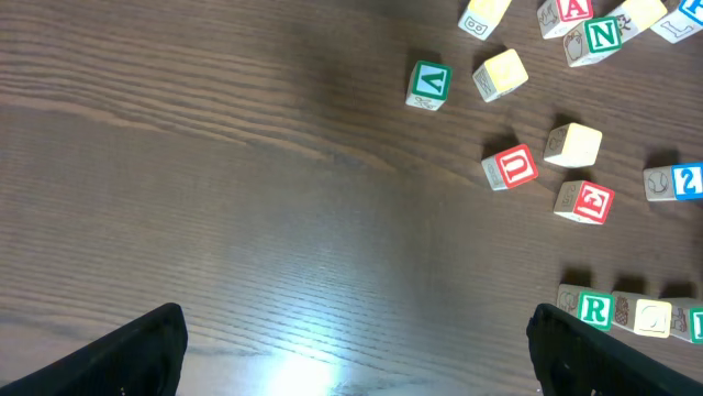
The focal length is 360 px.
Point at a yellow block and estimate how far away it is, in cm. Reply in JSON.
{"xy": [503, 65], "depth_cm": 30.0}
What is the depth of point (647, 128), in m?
0.333
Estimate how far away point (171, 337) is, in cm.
9.2
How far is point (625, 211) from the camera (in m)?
0.329
